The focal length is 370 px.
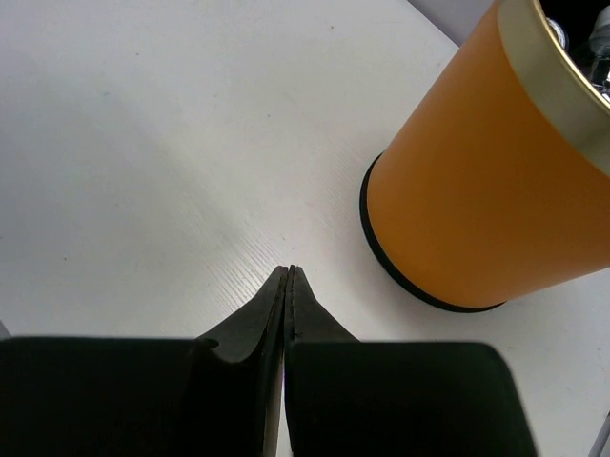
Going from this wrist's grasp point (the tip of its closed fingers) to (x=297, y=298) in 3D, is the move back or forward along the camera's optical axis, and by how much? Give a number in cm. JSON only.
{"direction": "back", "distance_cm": 4.0}

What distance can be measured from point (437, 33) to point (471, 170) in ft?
1.457

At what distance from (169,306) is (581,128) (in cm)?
34.1

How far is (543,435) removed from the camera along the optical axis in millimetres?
384

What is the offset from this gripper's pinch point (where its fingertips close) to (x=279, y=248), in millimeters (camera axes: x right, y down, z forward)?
(-21, -1, 249)

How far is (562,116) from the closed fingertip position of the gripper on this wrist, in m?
0.174

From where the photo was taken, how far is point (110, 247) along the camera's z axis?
362 mm

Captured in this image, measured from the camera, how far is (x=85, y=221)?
1.199ft

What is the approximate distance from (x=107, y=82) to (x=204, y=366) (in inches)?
19.30

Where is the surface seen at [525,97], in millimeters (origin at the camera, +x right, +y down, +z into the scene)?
(128, -79, 214)

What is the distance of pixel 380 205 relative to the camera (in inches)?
15.54

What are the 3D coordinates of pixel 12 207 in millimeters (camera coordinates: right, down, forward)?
(-282, -26, 356)

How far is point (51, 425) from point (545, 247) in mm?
305

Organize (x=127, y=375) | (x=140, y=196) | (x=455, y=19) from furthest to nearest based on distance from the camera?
(x=455, y=19)
(x=140, y=196)
(x=127, y=375)

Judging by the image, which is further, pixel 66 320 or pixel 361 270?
pixel 361 270

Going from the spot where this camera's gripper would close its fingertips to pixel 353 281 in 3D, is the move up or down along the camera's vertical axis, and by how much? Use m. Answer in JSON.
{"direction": "down", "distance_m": 0.034}

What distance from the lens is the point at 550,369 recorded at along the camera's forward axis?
16.34 inches

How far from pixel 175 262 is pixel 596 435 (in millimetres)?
482

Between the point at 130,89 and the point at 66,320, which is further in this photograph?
the point at 130,89

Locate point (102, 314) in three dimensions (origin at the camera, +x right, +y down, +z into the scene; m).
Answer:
(-0.185, 0.073, 0.338)

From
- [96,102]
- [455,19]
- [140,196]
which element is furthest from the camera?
[455,19]

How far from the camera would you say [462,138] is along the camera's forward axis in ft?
0.873

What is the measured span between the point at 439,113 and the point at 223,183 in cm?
23.5

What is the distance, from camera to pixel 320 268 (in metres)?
0.401

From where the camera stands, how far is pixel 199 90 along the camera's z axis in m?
0.454

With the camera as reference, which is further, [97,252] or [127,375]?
[97,252]

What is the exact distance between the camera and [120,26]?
467 millimetres
